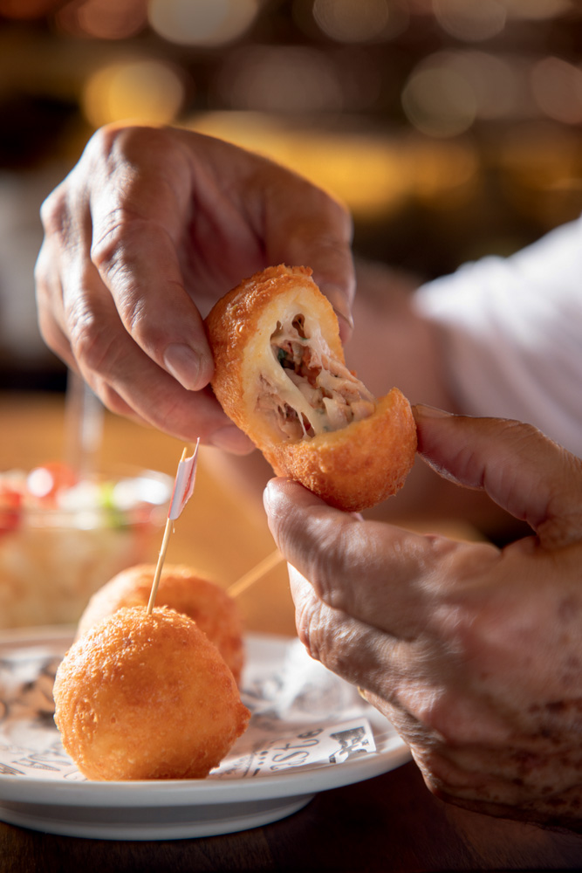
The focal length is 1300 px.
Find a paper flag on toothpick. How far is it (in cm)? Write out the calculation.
Location: (174, 512)
Edge pixels: (147, 613), (196, 440)
Size in the image = √((196 − 147)² + (613 − 440)²) = 180 px
Physical size ≈ 5.3 cm
Distance = focal length × physical size / size in the image = 1300 × 5.3 / 180 = 38.3 cm
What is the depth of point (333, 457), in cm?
35.1
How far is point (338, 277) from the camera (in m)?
0.412
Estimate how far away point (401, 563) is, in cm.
31.9
